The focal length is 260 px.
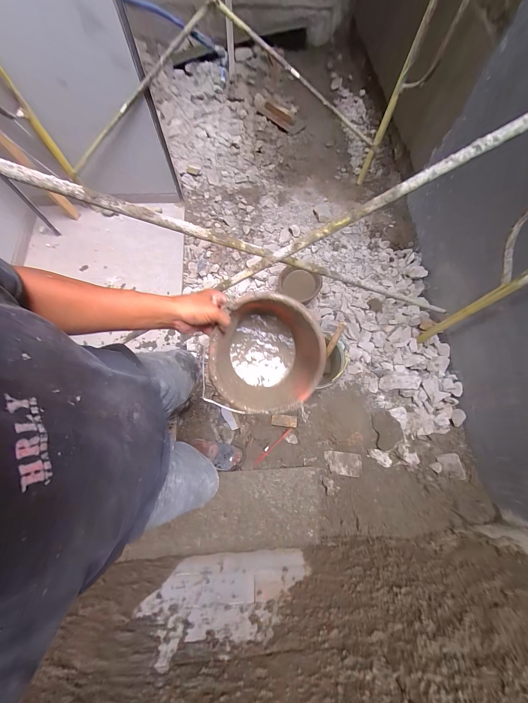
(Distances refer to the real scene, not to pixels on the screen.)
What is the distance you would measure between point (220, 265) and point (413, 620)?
1.720 m

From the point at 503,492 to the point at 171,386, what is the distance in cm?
155.0

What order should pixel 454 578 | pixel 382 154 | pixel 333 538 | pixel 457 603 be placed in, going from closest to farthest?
pixel 457 603
pixel 454 578
pixel 333 538
pixel 382 154

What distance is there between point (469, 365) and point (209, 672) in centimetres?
159.4

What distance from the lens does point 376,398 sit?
1.408 metres

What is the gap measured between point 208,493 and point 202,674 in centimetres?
34.9

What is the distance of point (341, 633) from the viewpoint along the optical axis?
63.6 cm

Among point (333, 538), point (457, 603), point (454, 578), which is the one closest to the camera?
point (457, 603)

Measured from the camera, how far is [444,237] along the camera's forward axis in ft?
5.516

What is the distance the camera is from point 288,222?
1794 mm

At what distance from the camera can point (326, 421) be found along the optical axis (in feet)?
4.330

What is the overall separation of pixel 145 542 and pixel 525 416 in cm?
171.7

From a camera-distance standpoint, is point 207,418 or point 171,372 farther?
point 207,418

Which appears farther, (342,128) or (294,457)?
(342,128)

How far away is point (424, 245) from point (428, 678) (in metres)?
1.987

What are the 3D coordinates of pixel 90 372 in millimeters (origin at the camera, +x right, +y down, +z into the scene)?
(-199, 24, 296)

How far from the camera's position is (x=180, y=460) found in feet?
2.226

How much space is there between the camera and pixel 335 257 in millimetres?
1701

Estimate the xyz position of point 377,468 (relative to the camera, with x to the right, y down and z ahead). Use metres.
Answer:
(0.563, 0.582, 1.280)

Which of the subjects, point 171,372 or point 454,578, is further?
point 454,578

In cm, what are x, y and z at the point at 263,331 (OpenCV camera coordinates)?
(-0.2, -5.1, 65.3)

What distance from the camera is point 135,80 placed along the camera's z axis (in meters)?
1.184

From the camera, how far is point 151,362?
65.2 cm
